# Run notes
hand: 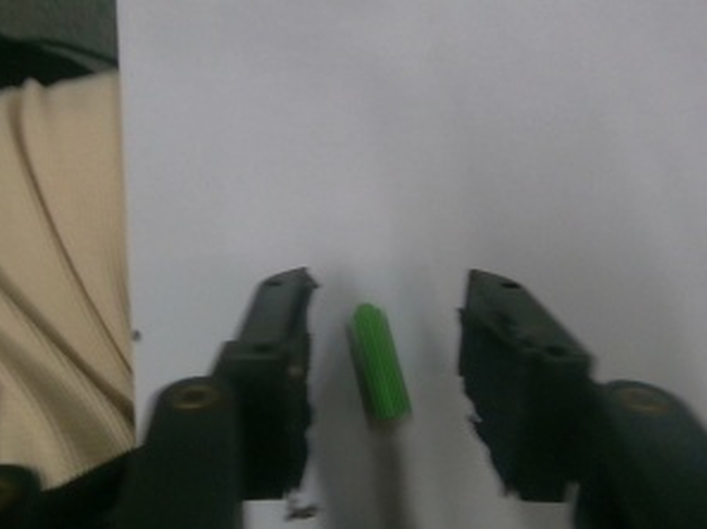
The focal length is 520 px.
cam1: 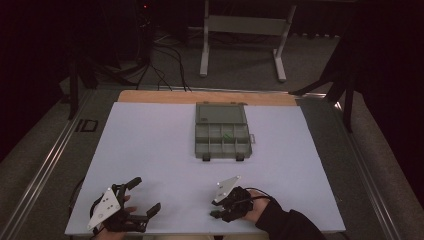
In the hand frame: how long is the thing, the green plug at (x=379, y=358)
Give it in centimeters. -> 2.7 cm
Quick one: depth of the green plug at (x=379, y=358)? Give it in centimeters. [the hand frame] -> 11.5 cm
